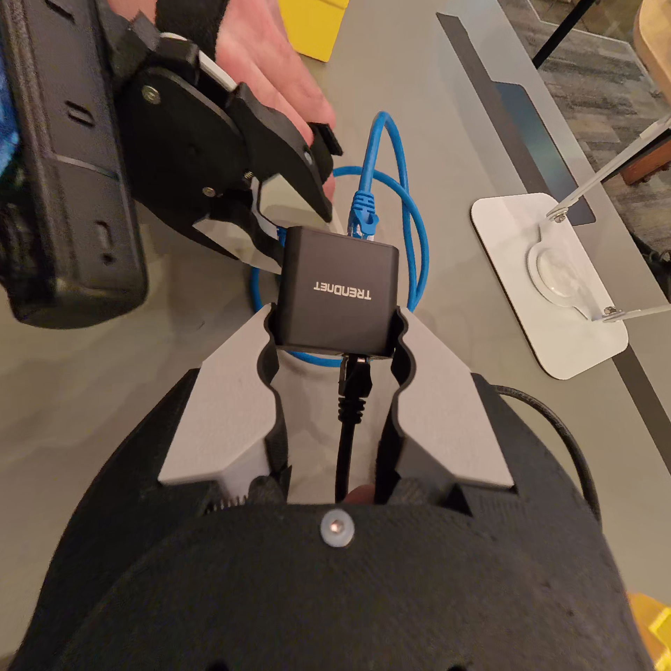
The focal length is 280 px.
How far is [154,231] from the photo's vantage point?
215 mm

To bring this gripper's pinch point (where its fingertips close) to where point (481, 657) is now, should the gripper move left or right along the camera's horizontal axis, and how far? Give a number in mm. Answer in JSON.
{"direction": "right", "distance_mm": 19}

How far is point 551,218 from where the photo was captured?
0.346 metres

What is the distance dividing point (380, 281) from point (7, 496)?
22.8cm

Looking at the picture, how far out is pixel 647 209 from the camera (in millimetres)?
1952

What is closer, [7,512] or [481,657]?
[481,657]

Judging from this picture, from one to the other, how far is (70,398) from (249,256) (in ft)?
0.462

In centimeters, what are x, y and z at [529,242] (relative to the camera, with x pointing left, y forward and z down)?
(-23.8, 34.5, -11.4)

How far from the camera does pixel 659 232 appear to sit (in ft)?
6.284

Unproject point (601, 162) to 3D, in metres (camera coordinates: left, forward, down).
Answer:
(-1.824, 1.927, -1.183)

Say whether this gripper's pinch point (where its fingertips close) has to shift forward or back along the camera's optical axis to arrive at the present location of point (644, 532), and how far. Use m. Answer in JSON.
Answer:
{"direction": "forward", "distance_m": 0.128}

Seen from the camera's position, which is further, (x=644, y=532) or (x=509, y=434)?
(x=644, y=532)

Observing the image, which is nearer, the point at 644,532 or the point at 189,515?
the point at 189,515

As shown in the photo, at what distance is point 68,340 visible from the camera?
0.180 m

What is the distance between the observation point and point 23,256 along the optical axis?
0.070m

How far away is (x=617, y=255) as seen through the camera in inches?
15.88

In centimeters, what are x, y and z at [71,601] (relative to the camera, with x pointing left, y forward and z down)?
(4.1, 4.4, 4.2)

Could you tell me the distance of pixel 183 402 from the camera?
7.9 centimetres

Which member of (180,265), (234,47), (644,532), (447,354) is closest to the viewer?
(447,354)

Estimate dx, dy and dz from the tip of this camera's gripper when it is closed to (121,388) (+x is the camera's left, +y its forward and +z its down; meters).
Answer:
(0.139, 0.029, 0.049)

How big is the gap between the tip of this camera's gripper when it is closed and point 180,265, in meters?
0.139

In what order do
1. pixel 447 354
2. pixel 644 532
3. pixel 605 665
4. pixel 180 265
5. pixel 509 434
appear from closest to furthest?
1. pixel 605 665
2. pixel 509 434
3. pixel 447 354
4. pixel 180 265
5. pixel 644 532

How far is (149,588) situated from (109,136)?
11.4 centimetres

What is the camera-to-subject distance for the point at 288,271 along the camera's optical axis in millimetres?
115

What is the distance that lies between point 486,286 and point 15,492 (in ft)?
1.304

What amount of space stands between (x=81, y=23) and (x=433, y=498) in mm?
164

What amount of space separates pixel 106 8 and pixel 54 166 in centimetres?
6.5
